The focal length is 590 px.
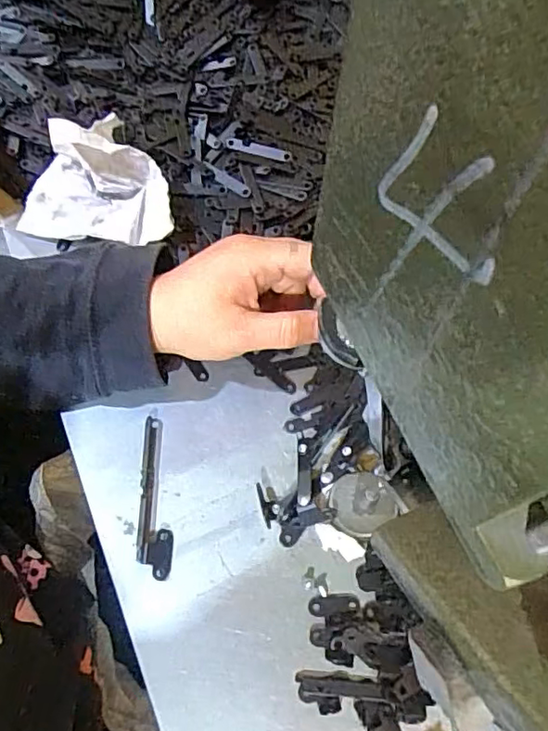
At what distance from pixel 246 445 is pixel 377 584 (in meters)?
0.116

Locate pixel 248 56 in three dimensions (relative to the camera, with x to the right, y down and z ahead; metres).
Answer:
(-0.022, -0.254, 0.495)

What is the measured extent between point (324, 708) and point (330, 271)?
26.6 centimetres

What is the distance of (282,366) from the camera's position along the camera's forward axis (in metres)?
0.402

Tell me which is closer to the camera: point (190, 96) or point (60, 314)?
point (60, 314)

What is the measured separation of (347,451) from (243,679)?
14.4cm

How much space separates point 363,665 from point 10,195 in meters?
0.414

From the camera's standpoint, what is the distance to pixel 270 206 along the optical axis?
1.424ft

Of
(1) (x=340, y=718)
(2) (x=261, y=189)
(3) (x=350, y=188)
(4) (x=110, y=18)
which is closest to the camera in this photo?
(3) (x=350, y=188)

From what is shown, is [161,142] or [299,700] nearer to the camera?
[299,700]

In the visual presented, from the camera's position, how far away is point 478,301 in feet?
0.305

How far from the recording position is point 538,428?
0.090 meters

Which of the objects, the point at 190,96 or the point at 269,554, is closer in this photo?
the point at 269,554

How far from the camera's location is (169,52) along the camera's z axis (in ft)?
1.671

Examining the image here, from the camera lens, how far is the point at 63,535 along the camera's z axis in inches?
20.65

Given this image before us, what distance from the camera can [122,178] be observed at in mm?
430

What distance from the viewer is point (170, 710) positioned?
311 millimetres

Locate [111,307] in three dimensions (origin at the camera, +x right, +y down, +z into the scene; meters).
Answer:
(-0.094, -0.033, 0.337)

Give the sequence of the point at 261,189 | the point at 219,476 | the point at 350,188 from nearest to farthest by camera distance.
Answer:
the point at 350,188
the point at 219,476
the point at 261,189

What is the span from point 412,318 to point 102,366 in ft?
0.873

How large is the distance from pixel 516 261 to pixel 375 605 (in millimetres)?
298

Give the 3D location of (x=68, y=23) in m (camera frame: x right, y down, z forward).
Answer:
(-0.177, -0.293, 0.512)

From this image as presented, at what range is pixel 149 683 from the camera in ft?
1.033
